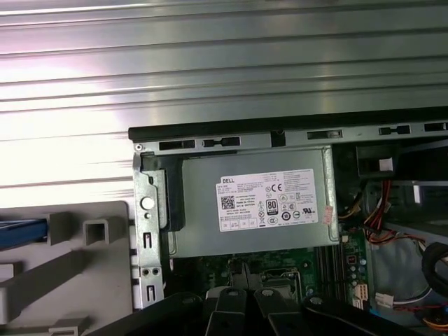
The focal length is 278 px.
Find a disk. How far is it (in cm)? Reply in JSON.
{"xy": [21, 232], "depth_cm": 28.6}
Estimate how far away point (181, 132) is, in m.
0.207
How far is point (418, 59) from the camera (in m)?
0.383
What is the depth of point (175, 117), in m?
0.377
